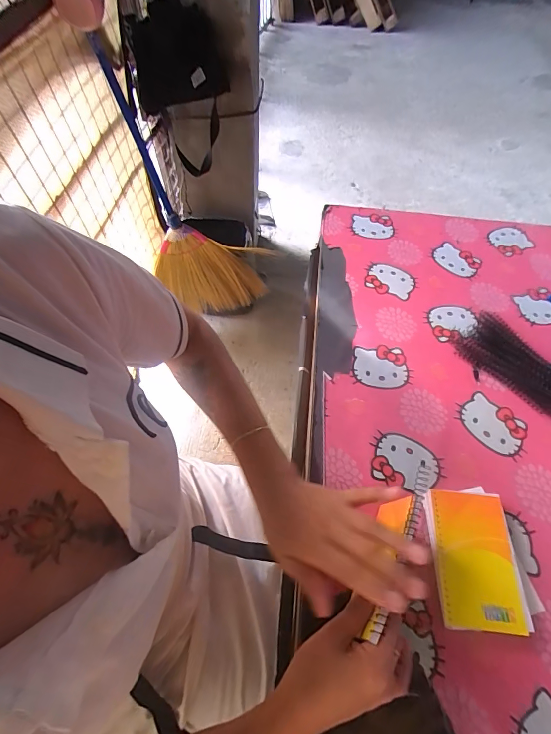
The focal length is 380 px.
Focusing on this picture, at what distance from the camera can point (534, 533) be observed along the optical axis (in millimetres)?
432

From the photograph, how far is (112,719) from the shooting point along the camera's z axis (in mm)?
428

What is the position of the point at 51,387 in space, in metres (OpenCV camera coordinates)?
(-0.126, 0.012, 0.212)

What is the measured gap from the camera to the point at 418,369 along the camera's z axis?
21.46 inches

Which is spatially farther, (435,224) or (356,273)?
(435,224)

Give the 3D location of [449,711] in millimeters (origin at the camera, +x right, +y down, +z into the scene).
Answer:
(160, 316, 346)

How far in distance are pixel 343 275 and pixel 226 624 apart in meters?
0.548

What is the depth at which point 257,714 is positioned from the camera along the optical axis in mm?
312

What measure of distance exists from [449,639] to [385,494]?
16.9 centimetres

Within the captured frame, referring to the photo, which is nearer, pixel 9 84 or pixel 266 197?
pixel 9 84

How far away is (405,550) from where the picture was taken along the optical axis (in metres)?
0.316

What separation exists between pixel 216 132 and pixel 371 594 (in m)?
1.387

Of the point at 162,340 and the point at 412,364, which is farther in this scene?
the point at 412,364

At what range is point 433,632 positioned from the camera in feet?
1.239

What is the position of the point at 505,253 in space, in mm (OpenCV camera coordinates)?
(430, -212, 705)

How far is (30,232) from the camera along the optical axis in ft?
0.767

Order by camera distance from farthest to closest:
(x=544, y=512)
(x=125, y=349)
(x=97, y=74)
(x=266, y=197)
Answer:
(x=266, y=197)
(x=97, y=74)
(x=544, y=512)
(x=125, y=349)

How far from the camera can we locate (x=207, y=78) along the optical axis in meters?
1.107

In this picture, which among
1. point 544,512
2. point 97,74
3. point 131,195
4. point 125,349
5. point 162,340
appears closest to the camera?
point 125,349

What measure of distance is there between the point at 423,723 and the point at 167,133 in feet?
5.308

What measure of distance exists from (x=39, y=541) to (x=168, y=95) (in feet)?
4.294

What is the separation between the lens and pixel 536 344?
1.930ft

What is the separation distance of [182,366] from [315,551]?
0.247 m
